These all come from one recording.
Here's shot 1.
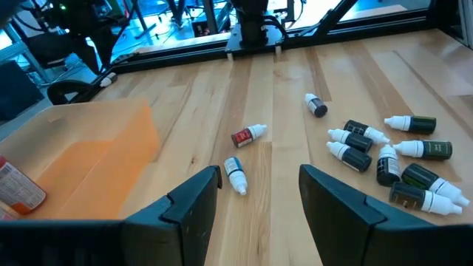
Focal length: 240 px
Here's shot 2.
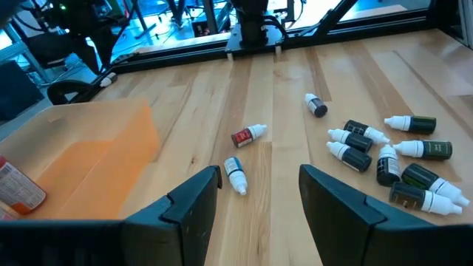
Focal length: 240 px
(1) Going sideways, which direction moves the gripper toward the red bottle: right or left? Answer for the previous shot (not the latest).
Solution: Left
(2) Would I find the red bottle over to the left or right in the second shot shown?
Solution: Left
